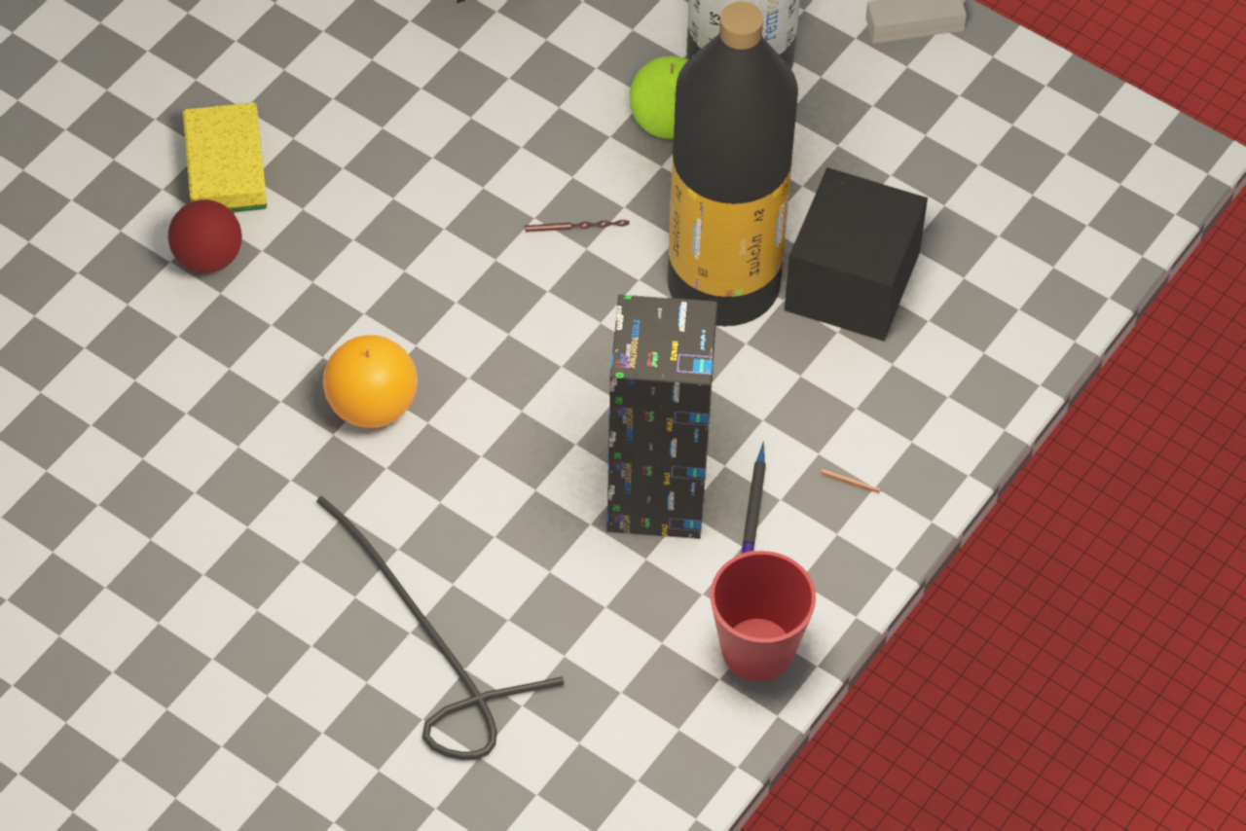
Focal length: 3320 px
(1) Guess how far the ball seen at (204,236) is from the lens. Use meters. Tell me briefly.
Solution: 2.52 metres or so.
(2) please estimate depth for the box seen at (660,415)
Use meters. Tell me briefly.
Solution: Depth: 2.30 metres.
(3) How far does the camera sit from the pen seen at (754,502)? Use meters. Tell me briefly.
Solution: It's about 2.45 metres away.
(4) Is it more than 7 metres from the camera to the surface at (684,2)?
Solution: no
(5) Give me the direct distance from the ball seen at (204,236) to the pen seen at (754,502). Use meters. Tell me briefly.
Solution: ~0.47 metres
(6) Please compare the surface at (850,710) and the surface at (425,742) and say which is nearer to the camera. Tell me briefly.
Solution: The surface at (425,742), I think.
